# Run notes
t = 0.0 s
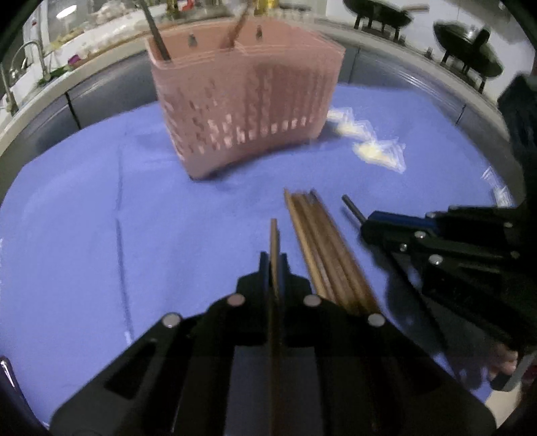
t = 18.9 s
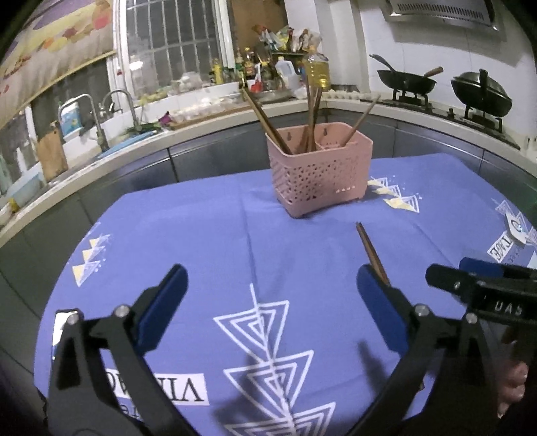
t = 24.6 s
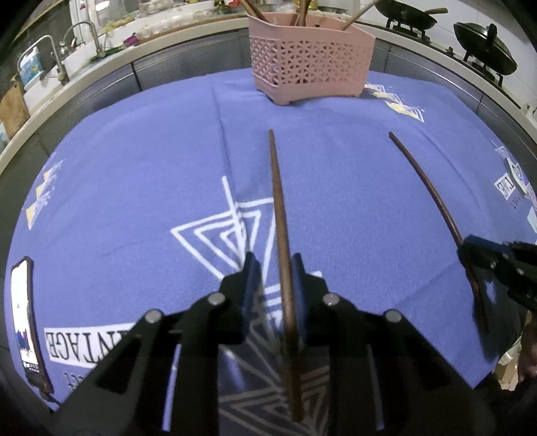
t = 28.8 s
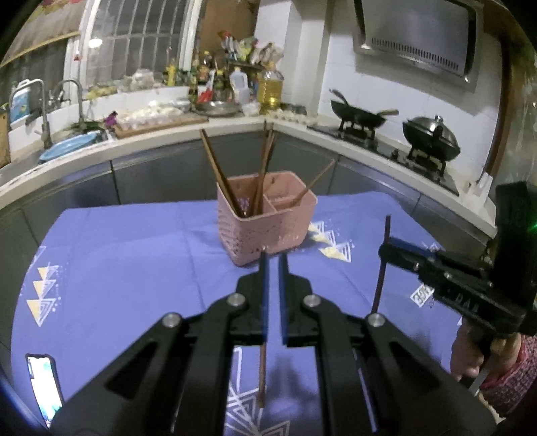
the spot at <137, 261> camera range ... 0.30 m.
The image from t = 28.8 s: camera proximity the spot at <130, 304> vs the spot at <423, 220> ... The spot at <130, 304>.
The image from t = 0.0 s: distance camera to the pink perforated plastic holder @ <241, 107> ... 0.14 m.
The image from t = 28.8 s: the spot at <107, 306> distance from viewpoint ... 0.22 m.
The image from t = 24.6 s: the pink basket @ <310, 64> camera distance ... 0.20 m.
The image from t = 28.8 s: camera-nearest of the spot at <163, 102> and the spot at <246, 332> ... The spot at <246, 332>.
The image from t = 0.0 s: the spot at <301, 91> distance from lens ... 0.15 m.
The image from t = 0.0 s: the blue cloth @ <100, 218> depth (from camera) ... 0.14 m.
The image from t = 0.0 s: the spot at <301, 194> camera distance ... 0.17 m.
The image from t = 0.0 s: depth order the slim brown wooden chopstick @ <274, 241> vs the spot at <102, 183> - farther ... The spot at <102, 183>.
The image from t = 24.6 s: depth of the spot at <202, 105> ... 0.24 m.
